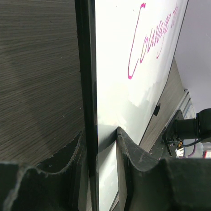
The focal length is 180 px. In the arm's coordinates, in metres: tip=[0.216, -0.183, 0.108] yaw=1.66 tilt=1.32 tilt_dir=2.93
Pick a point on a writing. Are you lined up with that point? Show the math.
Writing: at (149, 40)
Where the gripper would land if lowered vertically: (44, 140)
Error right in the picture ~ 0.019 m
Error up in the picture ~ 0.081 m
Picture right, in the arm's axes = (cos(yaw), sin(yaw)) = (cos(1.66), sin(1.66)) = (-0.089, 0.996)
Picture up, in the arm's axes = (-sin(yaw), cos(yaw)) = (-0.996, -0.089)
Move = error right * picture right + error up * picture up = 0.019 * (-0.089, 0.996) + 0.081 * (-0.996, -0.089) = (-0.082, 0.012) m
Target = tip + move = (0.216, -0.183) + (-0.082, 0.012) = (0.134, -0.171) m
Length of the move = sqrt((-0.082)**2 + 0.012**2) = 0.083 m
Lined up (within 0.02 m)? 0.083 >= 0.02, so no
